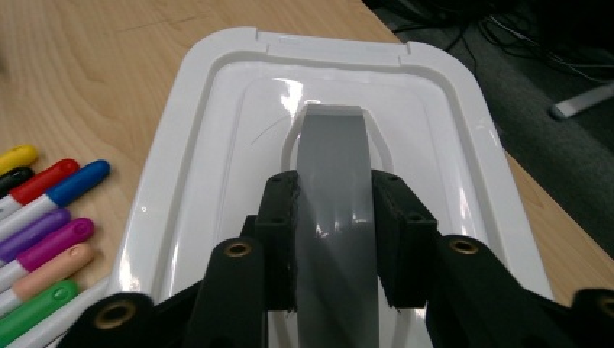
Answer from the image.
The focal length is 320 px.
Q: Which is the more faraway one, the spot at (228, 187) or the spot at (125, 87)?
A: spot at (125, 87)
Q: Which is at less depth: the spot at (561, 93) or the spot at (36, 102)?
A: spot at (36, 102)
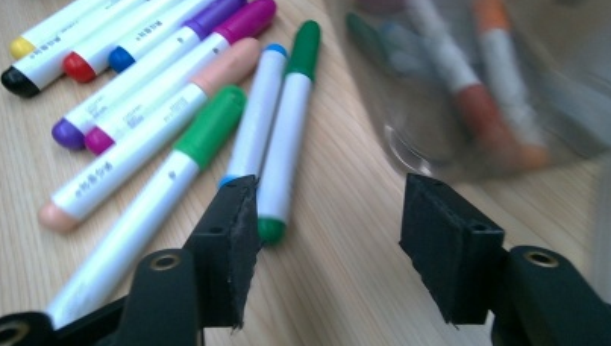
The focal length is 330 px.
Q: Which is the more faraway one, the spot at (255, 276) or the spot at (504, 67)?
A: spot at (504, 67)
Q: Which is at less depth: the spot at (106, 242) or the spot at (146, 62)?
A: spot at (106, 242)
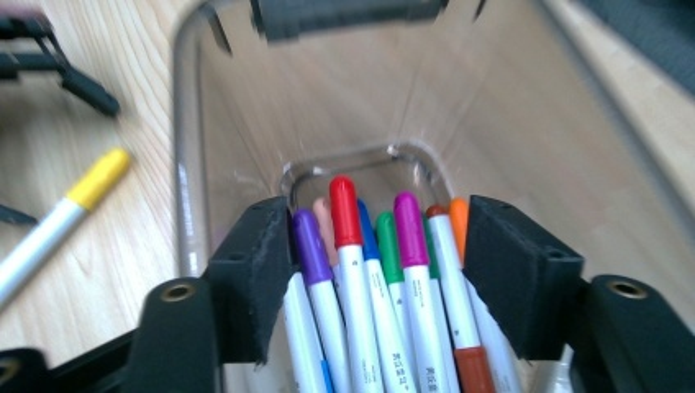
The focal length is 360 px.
Q: Which is the more faraway one, the spot at (418, 234) or the spot at (559, 126)?
A: spot at (418, 234)
Q: Which is at less depth: the spot at (135, 158) or the spot at (305, 234)?
A: spot at (305, 234)
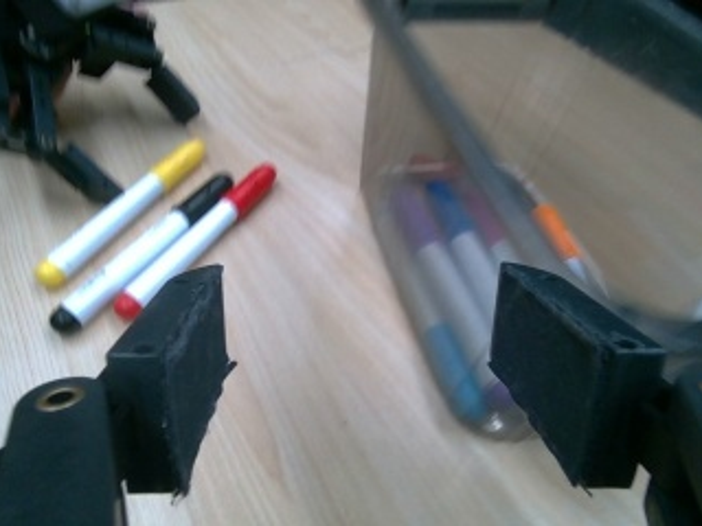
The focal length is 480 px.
Q: Which is the more faraway one, the spot at (395, 47) or the spot at (360, 33)?
A: spot at (360, 33)
Q: Which is at less depth: the spot at (571, 156) or the spot at (55, 62)?
A: spot at (55, 62)
